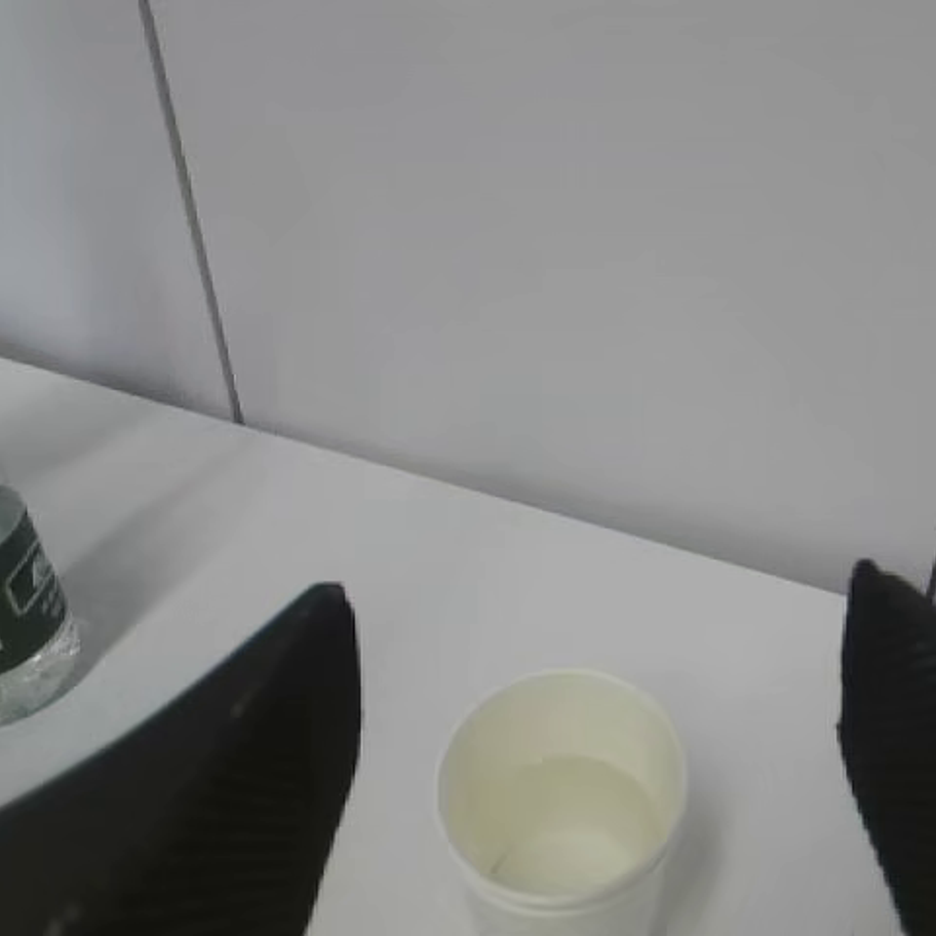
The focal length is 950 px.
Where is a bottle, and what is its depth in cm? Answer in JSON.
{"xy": [30, 642], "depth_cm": 38.8}
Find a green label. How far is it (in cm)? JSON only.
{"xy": [22, 593], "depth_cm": 37.9}
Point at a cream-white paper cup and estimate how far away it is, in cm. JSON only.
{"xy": [562, 775], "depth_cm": 32.3}
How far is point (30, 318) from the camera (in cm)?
63.4
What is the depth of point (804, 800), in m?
0.37
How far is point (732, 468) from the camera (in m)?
0.46
